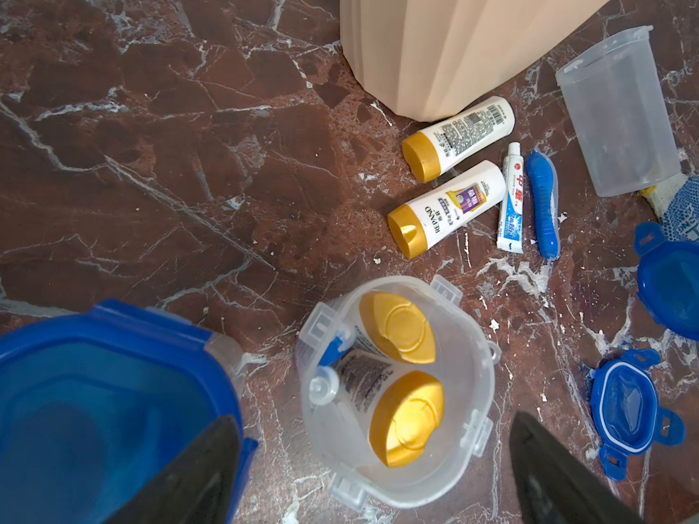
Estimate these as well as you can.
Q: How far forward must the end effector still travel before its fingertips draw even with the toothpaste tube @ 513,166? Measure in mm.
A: About 257 mm along the axis.
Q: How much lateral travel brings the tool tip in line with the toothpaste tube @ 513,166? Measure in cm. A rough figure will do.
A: It's 14 cm to the right.
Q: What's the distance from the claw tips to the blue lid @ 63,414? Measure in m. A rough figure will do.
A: The fingertips are 0.09 m from the blue lid @ 63,414.
